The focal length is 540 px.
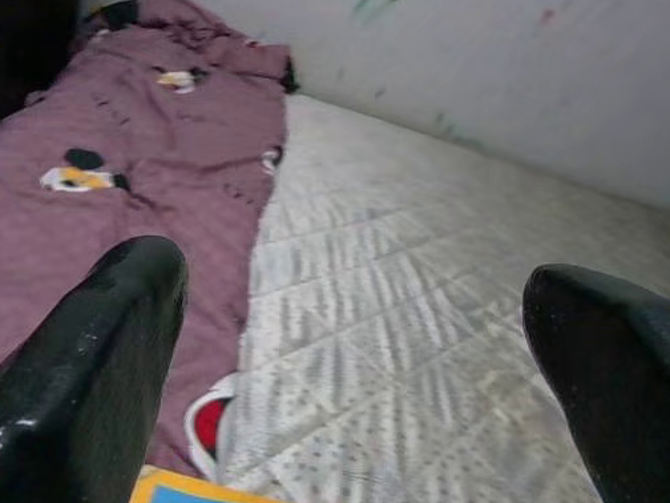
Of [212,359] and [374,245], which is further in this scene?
[374,245]

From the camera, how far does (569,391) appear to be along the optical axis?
0.088 metres

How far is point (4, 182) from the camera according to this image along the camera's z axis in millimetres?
683

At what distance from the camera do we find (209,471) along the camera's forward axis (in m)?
0.459

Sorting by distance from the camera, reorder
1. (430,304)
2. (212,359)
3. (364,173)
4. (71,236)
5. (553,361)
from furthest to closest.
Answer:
(364,173) > (430,304) > (71,236) > (212,359) > (553,361)

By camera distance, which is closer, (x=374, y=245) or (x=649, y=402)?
(x=649, y=402)

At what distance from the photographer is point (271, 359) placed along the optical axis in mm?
611

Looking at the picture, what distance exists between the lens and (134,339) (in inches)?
2.91

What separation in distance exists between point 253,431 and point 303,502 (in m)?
0.082

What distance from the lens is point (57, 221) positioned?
65.6 cm

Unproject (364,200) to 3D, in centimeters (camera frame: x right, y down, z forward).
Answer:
(5.8, -9.8, 102.8)

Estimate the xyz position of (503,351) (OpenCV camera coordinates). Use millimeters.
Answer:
(241, 143, 775)

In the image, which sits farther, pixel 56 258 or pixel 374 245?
pixel 374 245

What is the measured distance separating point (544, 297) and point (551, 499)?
22.88 inches

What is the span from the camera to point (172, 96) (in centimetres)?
104.2

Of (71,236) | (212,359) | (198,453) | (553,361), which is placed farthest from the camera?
(71,236)

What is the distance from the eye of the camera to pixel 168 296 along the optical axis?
89mm

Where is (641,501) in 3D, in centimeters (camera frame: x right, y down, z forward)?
(3.9, 3.2, 7.0)

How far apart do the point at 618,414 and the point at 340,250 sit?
780mm

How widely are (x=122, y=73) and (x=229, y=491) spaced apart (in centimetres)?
87.0

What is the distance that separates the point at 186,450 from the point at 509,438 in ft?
1.238

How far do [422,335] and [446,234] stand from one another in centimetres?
33.5

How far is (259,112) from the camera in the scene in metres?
1.129
